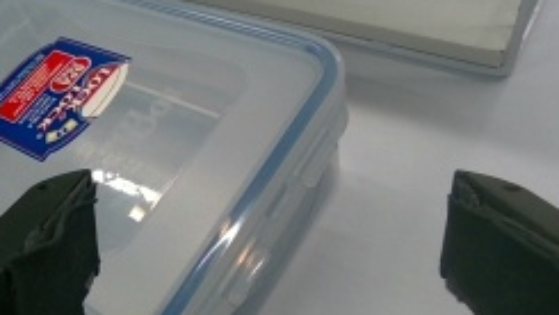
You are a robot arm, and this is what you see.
closer one (the spot at pixel (197, 231), the spot at pixel (55, 112)) - the spot at pixel (197, 231)
the spot at pixel (304, 115) or the spot at pixel (402, 115) nearer camera - the spot at pixel (304, 115)
viewer distance to the spot at pixel (160, 311) - 12.8 centimeters
